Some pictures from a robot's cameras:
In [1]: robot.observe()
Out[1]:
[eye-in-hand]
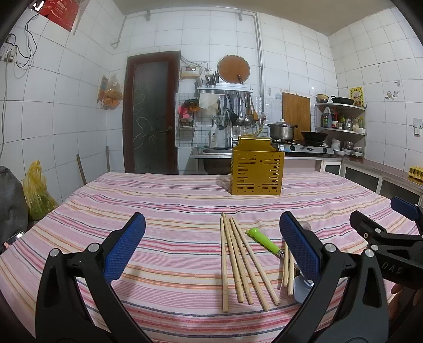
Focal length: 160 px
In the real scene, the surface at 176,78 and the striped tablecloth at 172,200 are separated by 160 centimeters, point to point.
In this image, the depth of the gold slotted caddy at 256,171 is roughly 45 centimeters.
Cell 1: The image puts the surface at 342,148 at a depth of 169 centimeters.
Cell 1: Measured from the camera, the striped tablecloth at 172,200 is 41 centimeters away.
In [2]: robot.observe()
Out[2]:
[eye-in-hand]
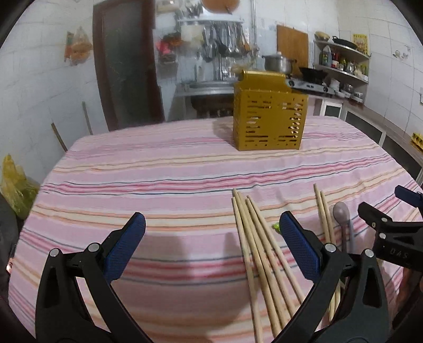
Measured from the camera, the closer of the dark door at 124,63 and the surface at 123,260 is the surface at 123,260.
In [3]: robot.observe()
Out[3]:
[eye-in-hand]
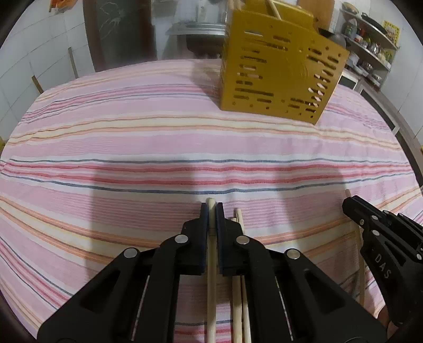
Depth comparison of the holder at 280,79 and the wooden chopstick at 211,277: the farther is the holder.
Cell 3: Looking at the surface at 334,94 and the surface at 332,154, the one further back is the surface at 334,94.
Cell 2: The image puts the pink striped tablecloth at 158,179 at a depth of 27 centimeters.
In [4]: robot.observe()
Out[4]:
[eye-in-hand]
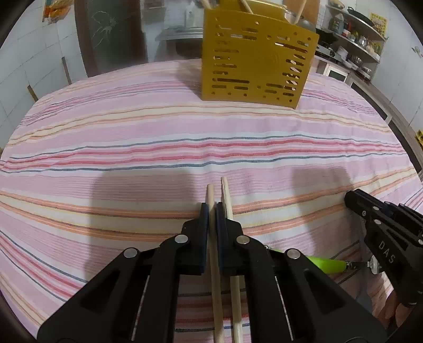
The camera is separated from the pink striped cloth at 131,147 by 15 centimeters.
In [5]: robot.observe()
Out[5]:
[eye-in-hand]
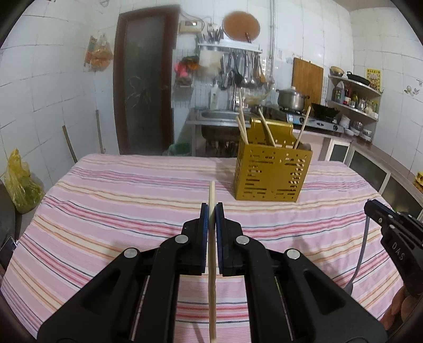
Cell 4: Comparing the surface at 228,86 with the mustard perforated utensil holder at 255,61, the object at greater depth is the surface at 228,86.
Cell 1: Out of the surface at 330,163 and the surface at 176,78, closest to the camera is the surface at 330,163.
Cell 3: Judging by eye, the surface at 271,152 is 16 centimeters from the camera.
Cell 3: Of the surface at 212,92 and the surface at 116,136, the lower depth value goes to the surface at 116,136.
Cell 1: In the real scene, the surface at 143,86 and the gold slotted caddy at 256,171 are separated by 172 centimeters, point to point.
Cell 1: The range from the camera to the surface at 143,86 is 158 centimeters.
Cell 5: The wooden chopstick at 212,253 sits 10 centimeters from the camera.
